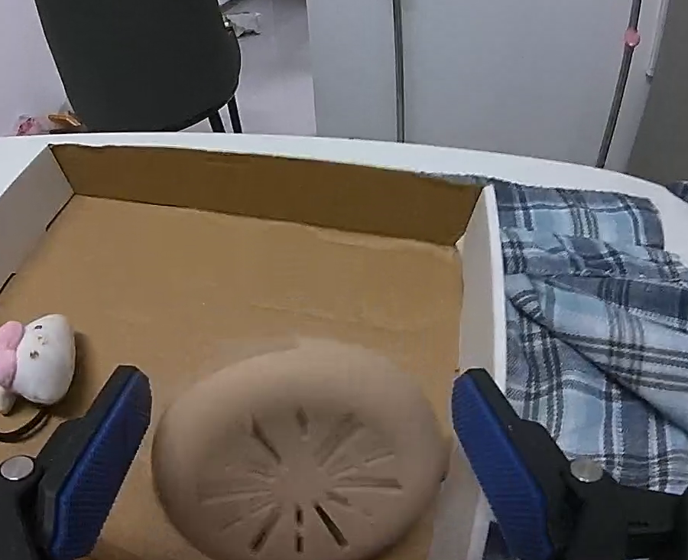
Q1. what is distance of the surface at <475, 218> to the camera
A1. about 19.8 cm

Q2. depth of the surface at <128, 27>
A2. about 77.3 cm

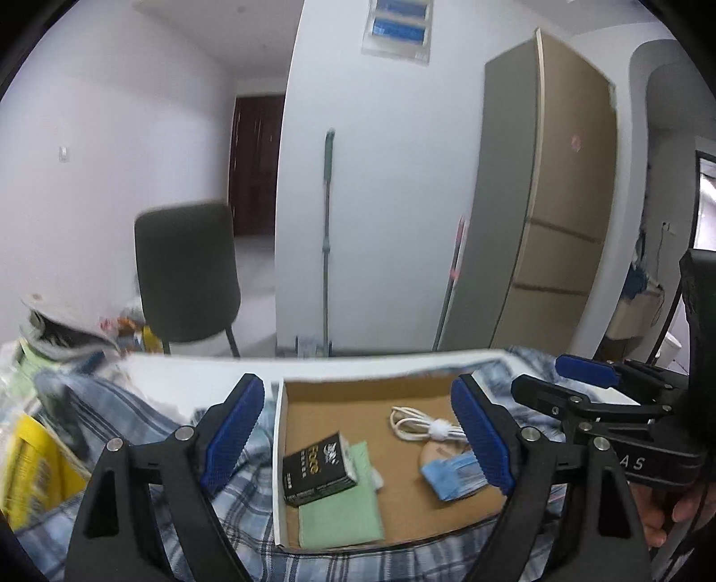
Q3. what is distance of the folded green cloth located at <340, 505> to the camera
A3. about 18.1 cm

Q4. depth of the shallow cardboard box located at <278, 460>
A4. about 20.1 cm

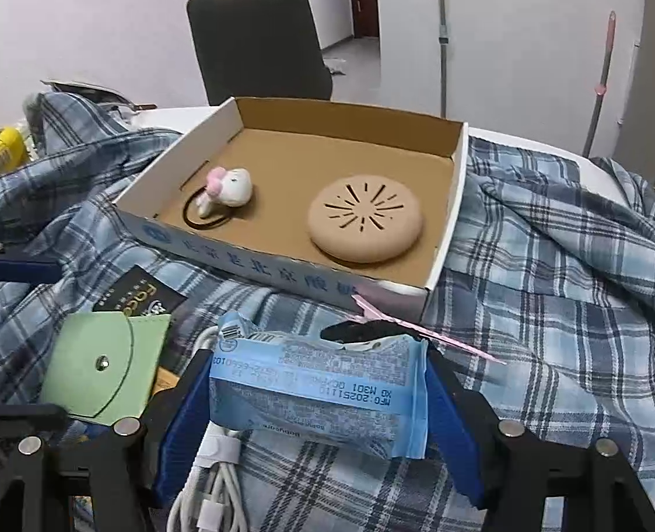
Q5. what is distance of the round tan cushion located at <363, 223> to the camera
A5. about 24.0 cm

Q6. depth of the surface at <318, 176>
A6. about 30.2 cm

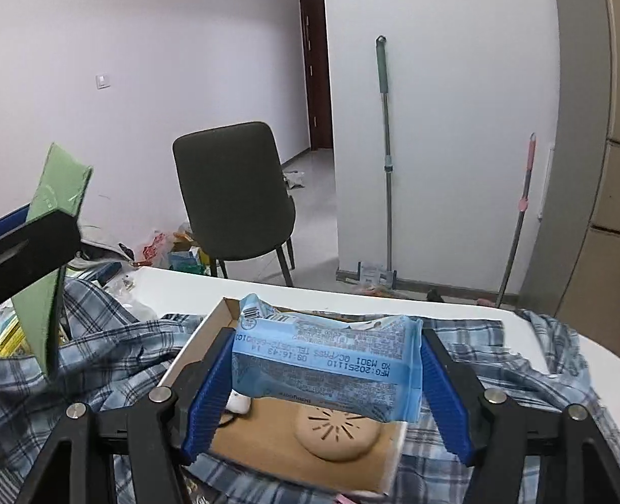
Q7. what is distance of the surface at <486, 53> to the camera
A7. about 85.9 cm

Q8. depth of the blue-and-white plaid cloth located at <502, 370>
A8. about 27.7 cm

